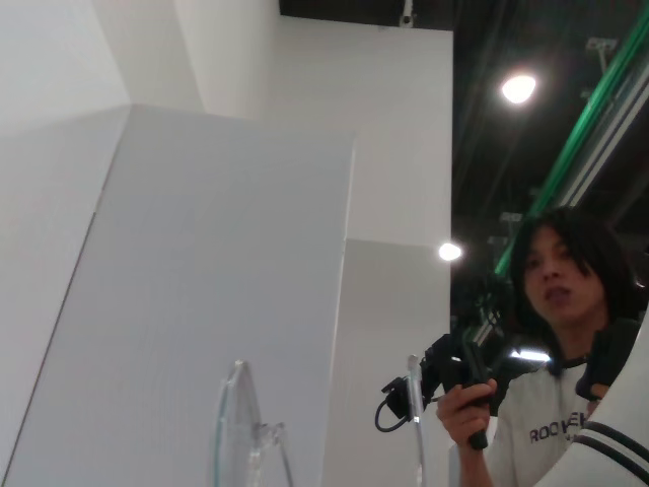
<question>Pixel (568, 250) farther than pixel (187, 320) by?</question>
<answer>Around 0.17m</answer>
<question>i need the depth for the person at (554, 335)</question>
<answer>Around 1.09m</answer>
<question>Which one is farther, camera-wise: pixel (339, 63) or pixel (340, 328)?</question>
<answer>Pixel (339, 63)</answer>
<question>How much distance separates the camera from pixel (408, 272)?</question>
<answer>Around 2.10m</answer>
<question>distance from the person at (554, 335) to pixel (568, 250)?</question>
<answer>Around 0.15m</answer>
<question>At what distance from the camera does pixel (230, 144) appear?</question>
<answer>Around 1.06m</answer>
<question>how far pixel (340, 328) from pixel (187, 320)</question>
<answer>Around 1.14m</answer>
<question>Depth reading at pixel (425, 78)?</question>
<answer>Around 2.69m</answer>
